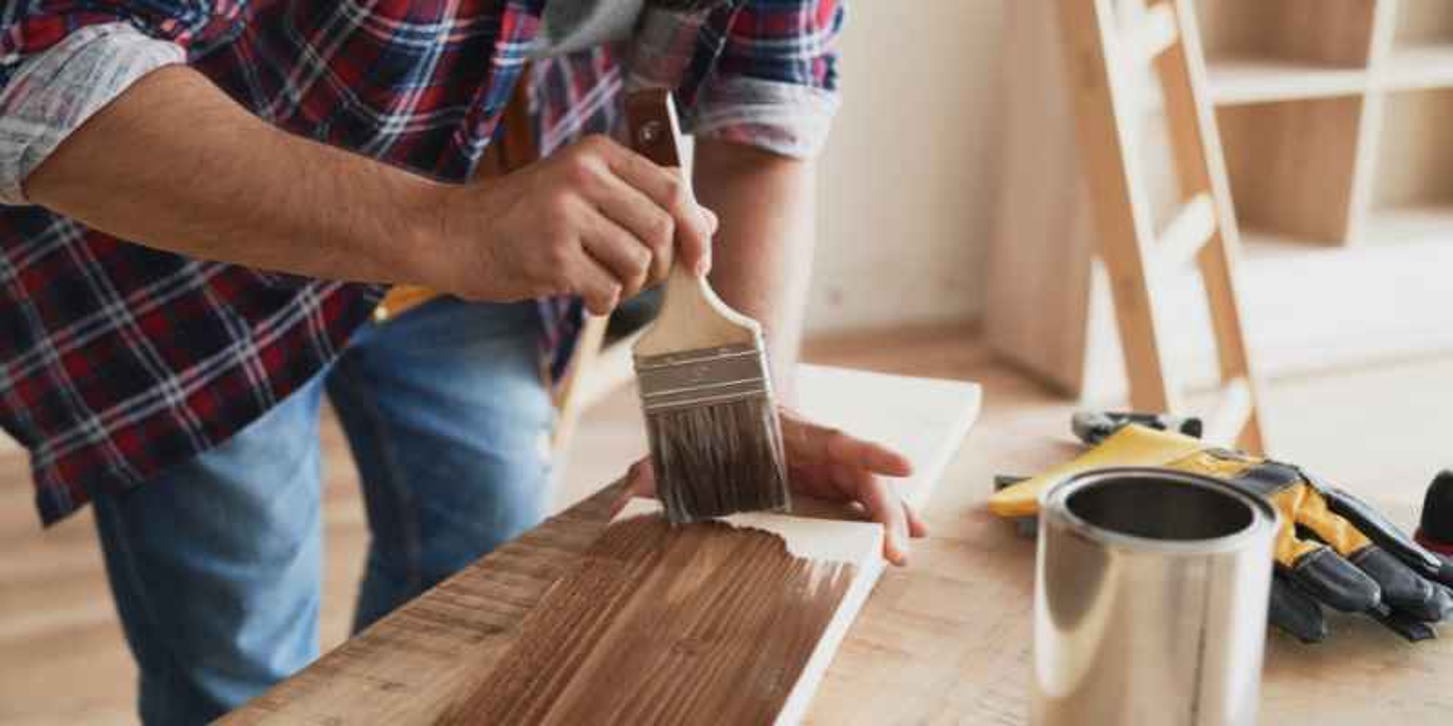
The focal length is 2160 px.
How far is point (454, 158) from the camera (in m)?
1.386
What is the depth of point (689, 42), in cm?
142.2
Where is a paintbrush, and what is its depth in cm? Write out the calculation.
Location: (701, 376)
Opposite edges: (651, 89), (731, 510)
Size in pixels = sqrt((731 - 651)**2 + (510 - 89)**2) = 429 px
True size ~ 23.1 cm
Depth = focal length * true size / size in pixels = 2160 * 23.1 / 429 = 116.3 cm
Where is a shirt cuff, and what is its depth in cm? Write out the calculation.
Location: (767, 115)
Opposite edges: (692, 109), (830, 120)
Size in pixels = sqrt((830 - 692)**2 + (120 - 109)**2) = 138 px
True size ~ 9.1 cm
Depth = focal length * true size / size in pixels = 2160 * 9.1 / 138 = 142.4 cm
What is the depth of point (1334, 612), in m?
1.129
